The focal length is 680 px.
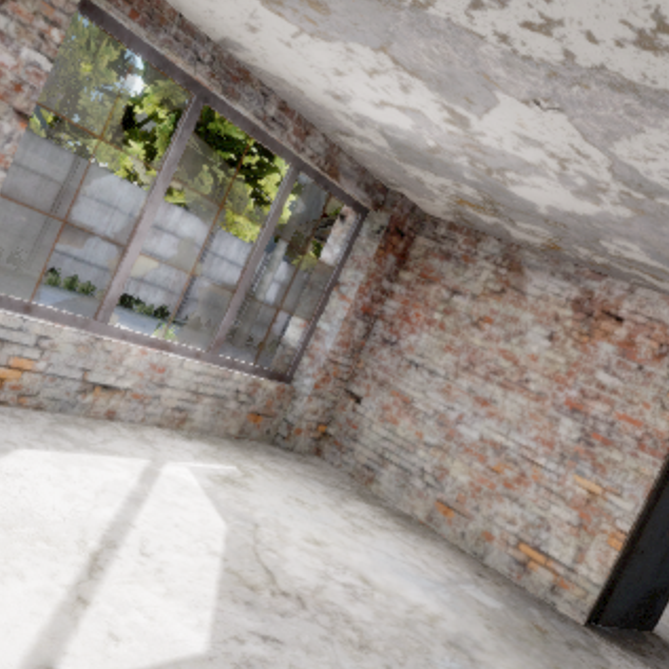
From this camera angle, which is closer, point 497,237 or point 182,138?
point 182,138

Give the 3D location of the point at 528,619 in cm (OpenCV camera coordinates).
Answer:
(170, 248, 557)

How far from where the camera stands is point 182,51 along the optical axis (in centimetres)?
535

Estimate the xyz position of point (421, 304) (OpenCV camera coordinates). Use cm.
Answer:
(104, -32, 784)

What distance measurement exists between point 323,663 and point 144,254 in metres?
21.4

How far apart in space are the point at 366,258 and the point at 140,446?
10.8ft

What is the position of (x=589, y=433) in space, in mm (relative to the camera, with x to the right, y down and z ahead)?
(2548, 993, 6432)

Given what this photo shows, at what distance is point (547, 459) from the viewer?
6.61m

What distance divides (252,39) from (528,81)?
2317 millimetres

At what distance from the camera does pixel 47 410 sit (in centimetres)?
559

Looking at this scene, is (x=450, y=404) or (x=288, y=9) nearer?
(x=288, y=9)

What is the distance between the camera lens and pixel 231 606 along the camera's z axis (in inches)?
146

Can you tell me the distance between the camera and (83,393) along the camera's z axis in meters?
5.78

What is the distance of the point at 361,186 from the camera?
7390 mm

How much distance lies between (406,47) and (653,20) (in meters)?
1.60

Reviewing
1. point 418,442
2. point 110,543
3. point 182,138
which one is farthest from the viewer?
point 418,442

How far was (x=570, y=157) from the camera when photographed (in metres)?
4.17

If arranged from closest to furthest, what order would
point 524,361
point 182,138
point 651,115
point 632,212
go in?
point 651,115, point 632,212, point 182,138, point 524,361

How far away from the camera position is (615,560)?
603 cm

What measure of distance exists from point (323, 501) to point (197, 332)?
19.1m

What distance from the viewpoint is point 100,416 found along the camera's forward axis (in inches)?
236

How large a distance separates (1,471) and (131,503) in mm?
795

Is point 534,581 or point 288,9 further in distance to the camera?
point 534,581
